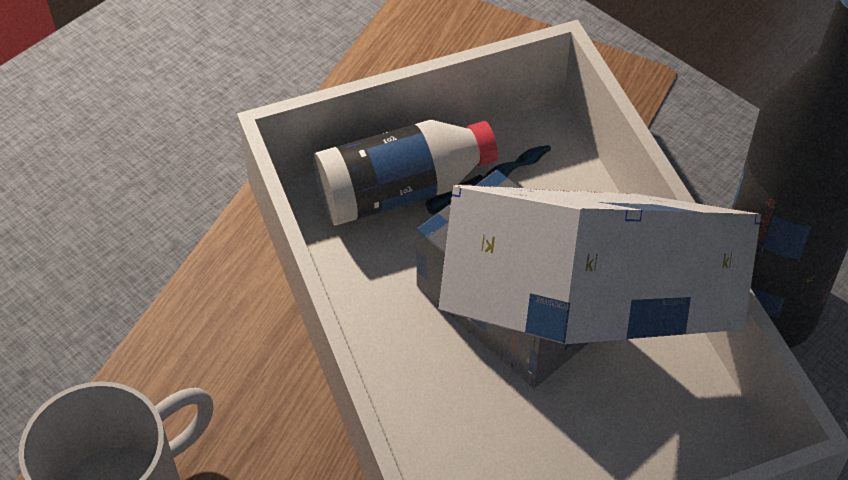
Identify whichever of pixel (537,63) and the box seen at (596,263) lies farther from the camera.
pixel (537,63)
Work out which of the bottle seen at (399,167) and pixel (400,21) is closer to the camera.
the bottle seen at (399,167)
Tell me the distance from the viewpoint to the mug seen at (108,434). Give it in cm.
85.7 cm
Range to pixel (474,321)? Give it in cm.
90.7 cm
